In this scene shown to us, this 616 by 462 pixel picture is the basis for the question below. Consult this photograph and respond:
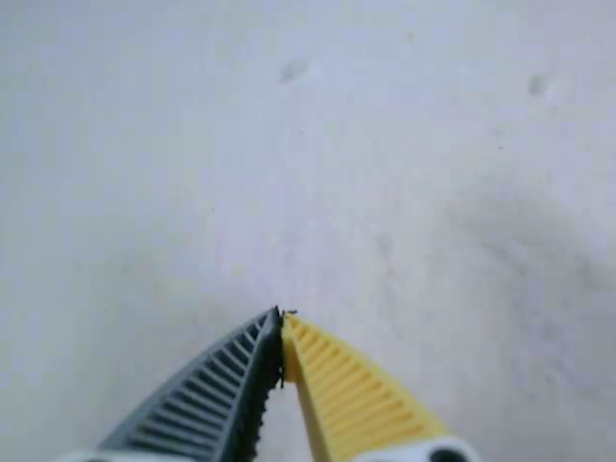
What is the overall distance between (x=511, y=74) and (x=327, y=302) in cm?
16.4

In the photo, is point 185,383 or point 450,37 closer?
point 185,383

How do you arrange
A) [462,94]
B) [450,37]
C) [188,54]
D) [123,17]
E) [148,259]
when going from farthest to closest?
[123,17]
[188,54]
[450,37]
[462,94]
[148,259]

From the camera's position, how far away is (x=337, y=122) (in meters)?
0.243

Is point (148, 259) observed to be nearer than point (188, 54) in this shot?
Yes

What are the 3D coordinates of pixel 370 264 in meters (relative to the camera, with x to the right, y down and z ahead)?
(0.028, 0.015, 0.196)

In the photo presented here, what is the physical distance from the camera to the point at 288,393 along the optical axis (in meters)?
0.172

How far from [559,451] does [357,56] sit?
0.736 ft

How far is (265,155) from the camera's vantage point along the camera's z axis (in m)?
0.238

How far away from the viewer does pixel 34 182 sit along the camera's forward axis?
9.92 inches

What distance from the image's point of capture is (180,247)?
0.215m

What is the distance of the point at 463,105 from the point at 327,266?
0.387 feet

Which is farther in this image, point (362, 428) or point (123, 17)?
point (123, 17)

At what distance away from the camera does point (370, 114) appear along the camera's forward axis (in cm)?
24.3

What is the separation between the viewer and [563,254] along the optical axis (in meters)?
0.185

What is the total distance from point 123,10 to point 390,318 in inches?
12.05

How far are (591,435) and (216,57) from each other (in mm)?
278

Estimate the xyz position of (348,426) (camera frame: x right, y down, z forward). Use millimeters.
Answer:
(8, 38, 86)

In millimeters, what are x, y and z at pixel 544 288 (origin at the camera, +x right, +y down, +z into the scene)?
(95, 23, 179)

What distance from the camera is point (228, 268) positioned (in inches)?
8.07

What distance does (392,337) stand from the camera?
0.177 meters

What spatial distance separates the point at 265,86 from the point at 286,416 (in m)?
0.187

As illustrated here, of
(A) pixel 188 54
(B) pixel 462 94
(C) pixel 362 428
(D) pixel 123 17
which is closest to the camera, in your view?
(C) pixel 362 428
